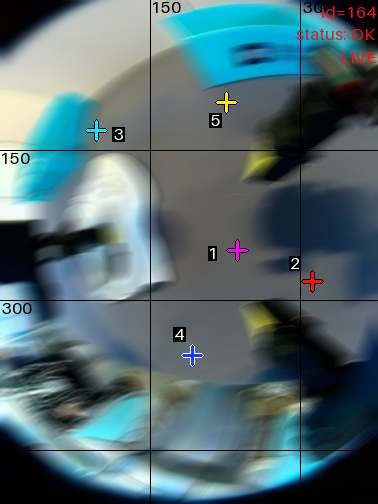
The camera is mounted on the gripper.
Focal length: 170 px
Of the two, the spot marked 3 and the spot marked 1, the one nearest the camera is the spot marked 1.
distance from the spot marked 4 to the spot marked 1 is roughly 24.7 centimetres
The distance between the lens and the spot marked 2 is 20.8 centimetres.
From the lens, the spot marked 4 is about 29.6 centimetres away.
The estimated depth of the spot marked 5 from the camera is 22.7 centimetres.
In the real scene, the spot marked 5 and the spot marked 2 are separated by 34.8 centimetres, point to point.
